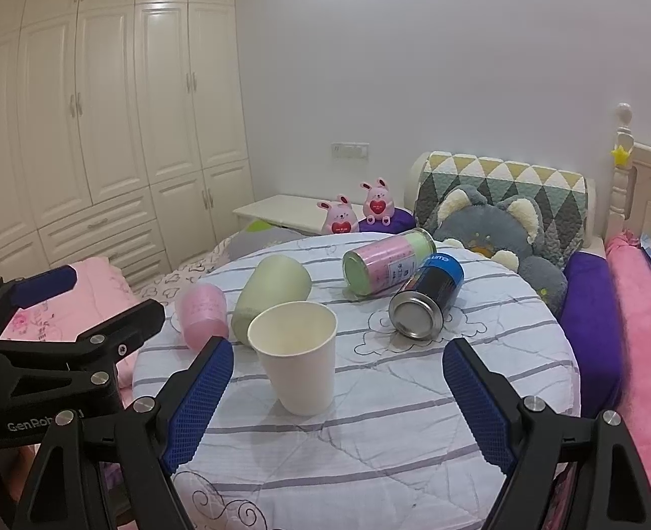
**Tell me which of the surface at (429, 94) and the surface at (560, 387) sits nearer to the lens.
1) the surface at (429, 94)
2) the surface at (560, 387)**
2

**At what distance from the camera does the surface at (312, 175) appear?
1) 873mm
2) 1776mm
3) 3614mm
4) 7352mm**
2

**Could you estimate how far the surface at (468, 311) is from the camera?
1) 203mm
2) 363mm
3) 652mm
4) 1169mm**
2

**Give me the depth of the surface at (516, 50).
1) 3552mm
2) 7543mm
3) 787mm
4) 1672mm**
3

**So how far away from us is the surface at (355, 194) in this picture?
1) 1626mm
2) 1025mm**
1

